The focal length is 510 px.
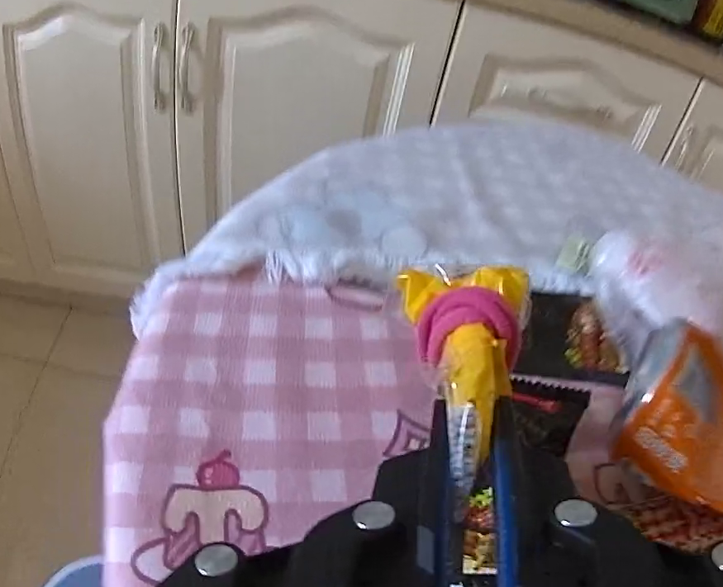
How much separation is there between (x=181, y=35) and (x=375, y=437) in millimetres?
697

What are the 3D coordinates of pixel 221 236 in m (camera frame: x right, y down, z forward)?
(-0.072, -0.028, 0.252)

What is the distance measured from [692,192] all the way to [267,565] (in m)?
0.46

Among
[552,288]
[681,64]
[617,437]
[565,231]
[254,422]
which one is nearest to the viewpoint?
[617,437]

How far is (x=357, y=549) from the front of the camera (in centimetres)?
6.4

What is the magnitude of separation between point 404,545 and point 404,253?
0.20 meters

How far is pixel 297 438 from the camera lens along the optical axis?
179 mm

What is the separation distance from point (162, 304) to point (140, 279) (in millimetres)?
862

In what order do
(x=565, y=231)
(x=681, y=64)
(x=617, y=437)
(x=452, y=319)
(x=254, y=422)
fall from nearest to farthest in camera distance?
(x=452, y=319), (x=617, y=437), (x=254, y=422), (x=565, y=231), (x=681, y=64)

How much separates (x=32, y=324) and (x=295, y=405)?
114.3 centimetres

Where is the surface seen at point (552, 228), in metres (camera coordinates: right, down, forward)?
(0.117, -0.041, 0.297)

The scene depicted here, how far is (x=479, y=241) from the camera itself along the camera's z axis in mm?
276

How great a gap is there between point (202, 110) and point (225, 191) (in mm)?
154

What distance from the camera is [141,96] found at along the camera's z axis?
0.72 m

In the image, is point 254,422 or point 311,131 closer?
point 254,422

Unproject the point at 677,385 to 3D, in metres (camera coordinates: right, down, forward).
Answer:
(0.106, 0.032, 0.148)

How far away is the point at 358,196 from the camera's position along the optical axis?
0.29 metres

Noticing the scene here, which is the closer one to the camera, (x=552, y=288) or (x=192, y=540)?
(x=192, y=540)

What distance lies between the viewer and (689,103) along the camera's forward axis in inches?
25.94

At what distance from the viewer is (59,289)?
104.2 cm

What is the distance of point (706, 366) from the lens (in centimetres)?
15.3

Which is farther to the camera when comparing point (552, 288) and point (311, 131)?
point (311, 131)

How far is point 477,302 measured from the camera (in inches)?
5.09
